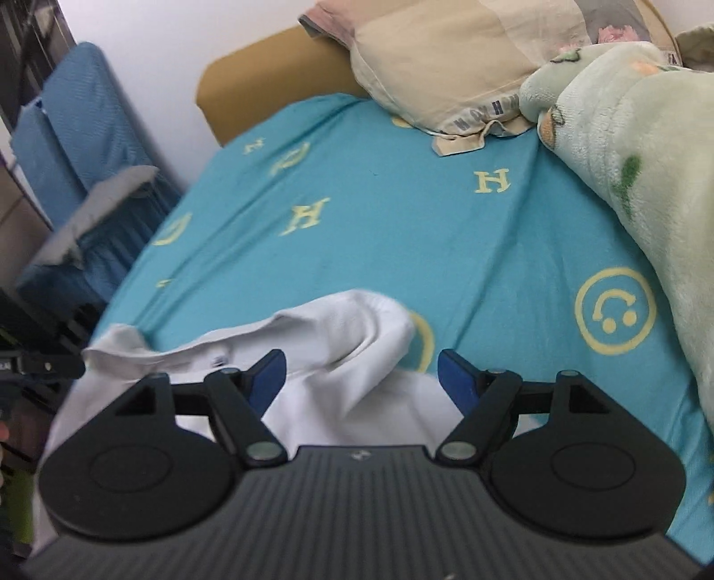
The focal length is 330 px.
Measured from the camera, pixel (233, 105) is 638 mm away.
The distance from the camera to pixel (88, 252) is 624 mm.
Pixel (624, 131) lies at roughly 160 mm from the camera.
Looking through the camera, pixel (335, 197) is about 356 mm away.
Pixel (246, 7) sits 562 mm from the camera.
